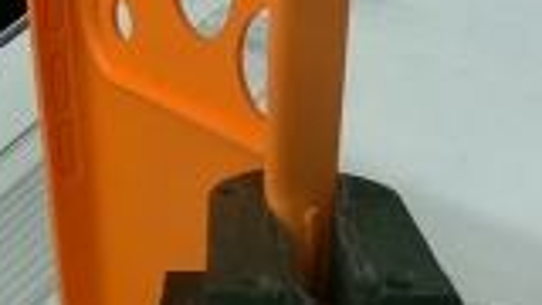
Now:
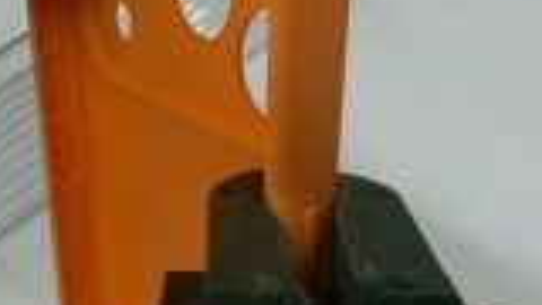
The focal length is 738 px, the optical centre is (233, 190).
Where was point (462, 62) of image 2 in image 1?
[407, 111]
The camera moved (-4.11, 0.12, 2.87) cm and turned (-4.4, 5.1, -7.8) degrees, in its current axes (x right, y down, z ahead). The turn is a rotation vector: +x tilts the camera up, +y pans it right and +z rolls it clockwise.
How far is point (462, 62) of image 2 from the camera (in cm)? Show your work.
Match in image 1: (407, 111)
Lens distortion: small
Corrected for the turn = (407, 111) rotated by (4.4, -5.1, 7.8) degrees = (353, 75)
Disparity in x = 353 - 462 = -109 px
Pixels from centre = 353 - 233 = 120 px
Depth = (focal length * move right - pixels from centre * move ahead) / disparity = (738 * (-4.11) - 120 * 2.87) / (-109) = (-3033.18 - 344.4) / (-109) = -3377.58 / (-109) = 31.0 cm
